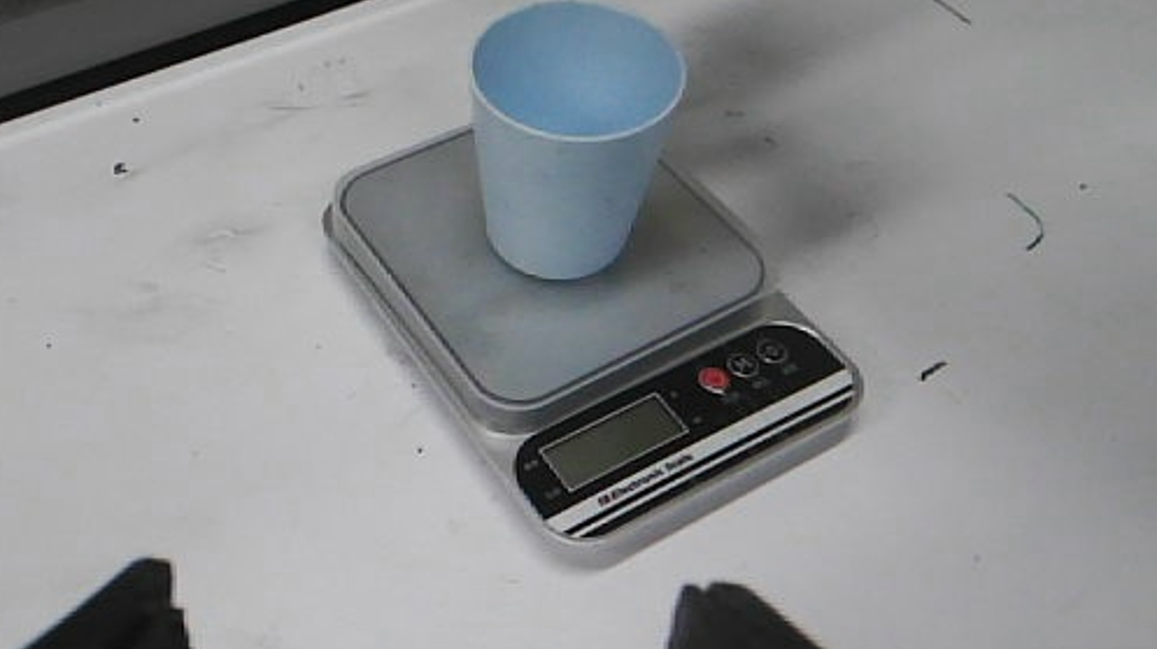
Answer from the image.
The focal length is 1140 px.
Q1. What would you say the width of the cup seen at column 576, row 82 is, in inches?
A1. about 2.5 in

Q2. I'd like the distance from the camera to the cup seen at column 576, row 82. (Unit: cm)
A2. about 43.7 cm

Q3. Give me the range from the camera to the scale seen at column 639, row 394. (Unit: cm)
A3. about 43.5 cm

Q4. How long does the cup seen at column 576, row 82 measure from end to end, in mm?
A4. about 100 mm

